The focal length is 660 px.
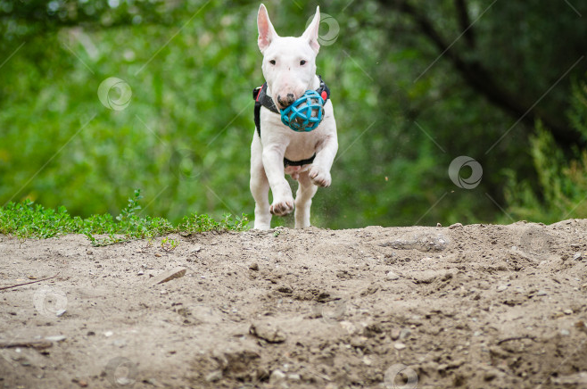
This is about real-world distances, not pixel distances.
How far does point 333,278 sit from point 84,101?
35.1 ft

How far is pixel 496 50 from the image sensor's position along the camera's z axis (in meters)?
11.5

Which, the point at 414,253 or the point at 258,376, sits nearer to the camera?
the point at 258,376

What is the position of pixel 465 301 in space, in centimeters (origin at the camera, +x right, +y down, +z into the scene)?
(91, 56, 347)

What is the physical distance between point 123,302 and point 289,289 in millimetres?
913

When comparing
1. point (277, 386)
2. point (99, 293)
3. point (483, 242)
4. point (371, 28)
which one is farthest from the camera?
point (371, 28)

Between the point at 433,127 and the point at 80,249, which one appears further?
the point at 433,127

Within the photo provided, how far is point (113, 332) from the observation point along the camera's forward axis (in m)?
3.22

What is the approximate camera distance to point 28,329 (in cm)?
324

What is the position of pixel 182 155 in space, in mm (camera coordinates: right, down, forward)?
(-2208, -773, 13121)

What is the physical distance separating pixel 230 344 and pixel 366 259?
4.64 feet

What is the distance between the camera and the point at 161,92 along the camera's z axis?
13280 millimetres

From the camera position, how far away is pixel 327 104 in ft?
18.3

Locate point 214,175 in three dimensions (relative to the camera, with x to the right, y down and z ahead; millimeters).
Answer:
(-1521, -371, 12714)

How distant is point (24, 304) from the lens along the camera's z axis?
3569 millimetres

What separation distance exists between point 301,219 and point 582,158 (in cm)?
548

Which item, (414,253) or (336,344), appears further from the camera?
(414,253)

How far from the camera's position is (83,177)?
525 inches

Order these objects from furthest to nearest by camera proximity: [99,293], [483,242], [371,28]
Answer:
[371,28] → [483,242] → [99,293]

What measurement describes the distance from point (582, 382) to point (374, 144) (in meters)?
9.00

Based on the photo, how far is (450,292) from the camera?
3599 millimetres

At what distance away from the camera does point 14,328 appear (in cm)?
325

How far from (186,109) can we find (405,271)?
10.1 meters
